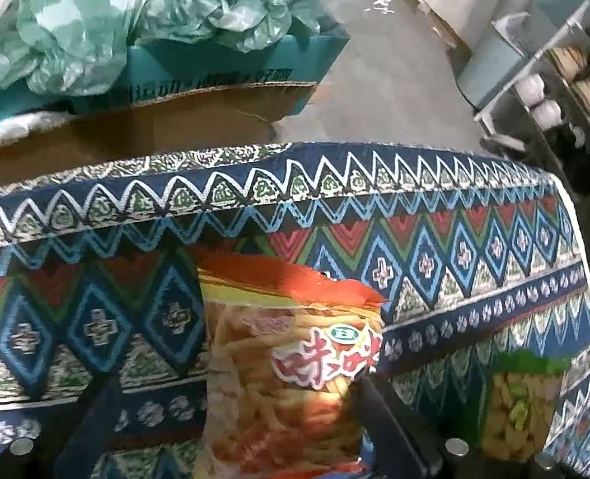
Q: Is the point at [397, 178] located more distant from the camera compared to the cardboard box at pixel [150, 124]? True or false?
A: false
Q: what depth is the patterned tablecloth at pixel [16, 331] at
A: 109 mm
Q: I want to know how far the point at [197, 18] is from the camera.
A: 185 mm
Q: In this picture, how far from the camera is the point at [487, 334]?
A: 205 mm
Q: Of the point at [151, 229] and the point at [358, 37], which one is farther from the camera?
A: the point at [358, 37]
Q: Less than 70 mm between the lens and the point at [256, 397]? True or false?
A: false
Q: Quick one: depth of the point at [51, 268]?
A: 120 mm
